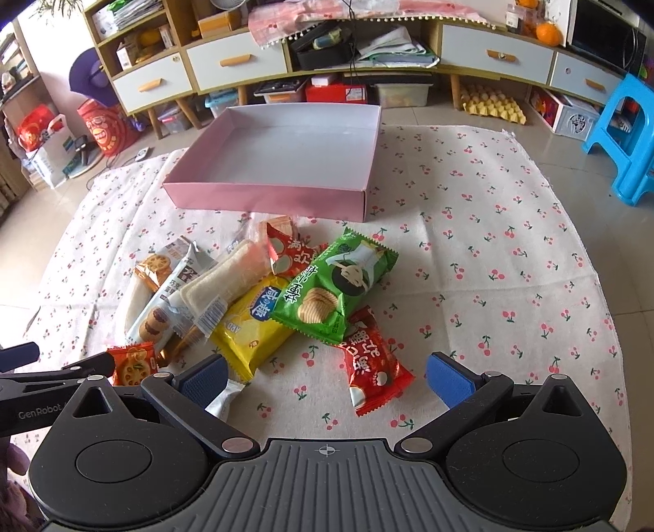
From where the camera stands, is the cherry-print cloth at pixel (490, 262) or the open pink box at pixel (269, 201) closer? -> The cherry-print cloth
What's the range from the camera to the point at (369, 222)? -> Roughly 32 cm
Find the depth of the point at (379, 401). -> Roughly 21 cm
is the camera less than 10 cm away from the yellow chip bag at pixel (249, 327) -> Nope
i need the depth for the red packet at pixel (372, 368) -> Roughly 22 cm
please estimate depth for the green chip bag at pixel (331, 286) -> Roughly 22 cm
